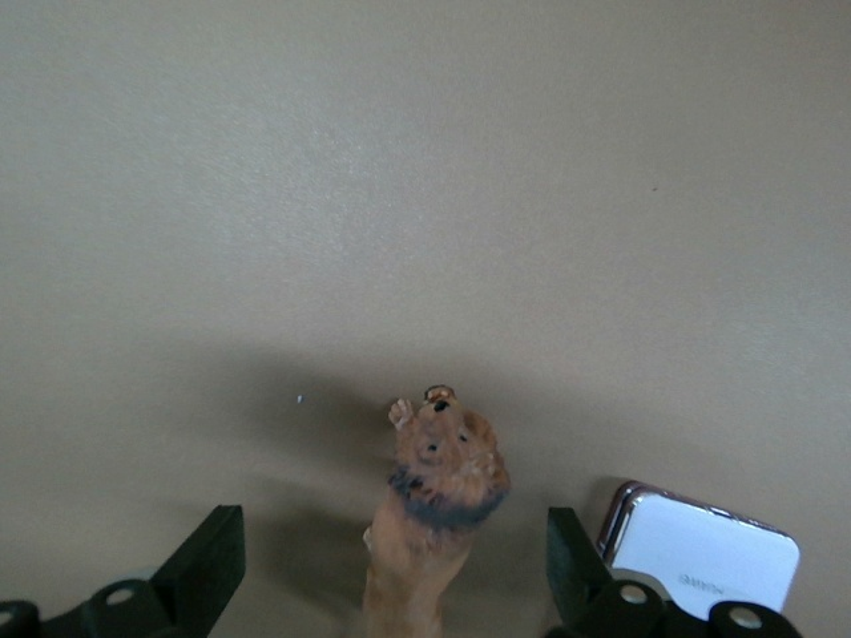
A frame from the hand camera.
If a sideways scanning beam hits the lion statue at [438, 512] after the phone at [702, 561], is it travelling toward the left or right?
left
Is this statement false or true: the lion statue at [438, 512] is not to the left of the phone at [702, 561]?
false
